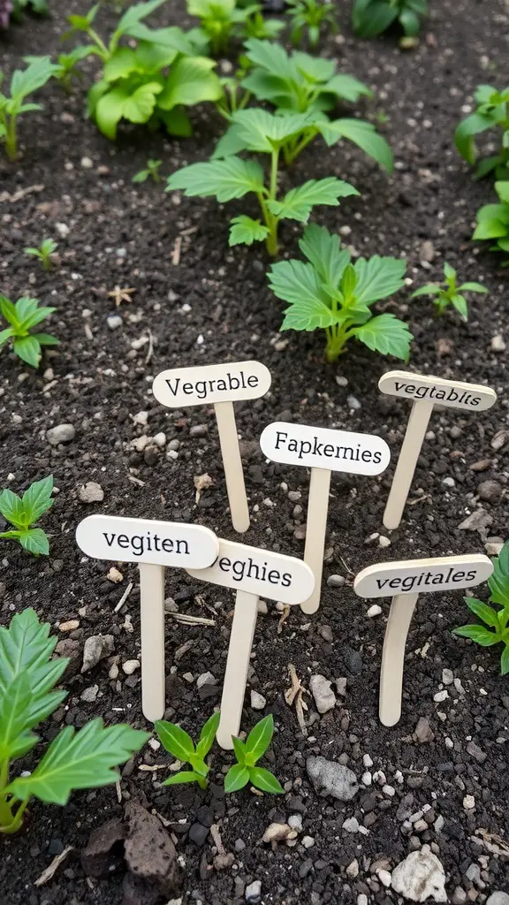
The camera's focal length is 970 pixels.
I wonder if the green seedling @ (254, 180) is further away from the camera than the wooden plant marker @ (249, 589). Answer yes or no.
Yes
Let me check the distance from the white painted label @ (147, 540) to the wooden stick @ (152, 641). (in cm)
~4.9 centimetres
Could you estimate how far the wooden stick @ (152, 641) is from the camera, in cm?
~43.2 centimetres
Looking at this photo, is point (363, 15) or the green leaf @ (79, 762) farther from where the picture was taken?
Point (363, 15)
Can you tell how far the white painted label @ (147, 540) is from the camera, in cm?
~41.5 centimetres
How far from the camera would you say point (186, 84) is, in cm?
~67.3 centimetres
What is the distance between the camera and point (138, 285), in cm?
~61.9 centimetres
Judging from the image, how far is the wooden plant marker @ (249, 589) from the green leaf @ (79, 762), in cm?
~9.7 centimetres
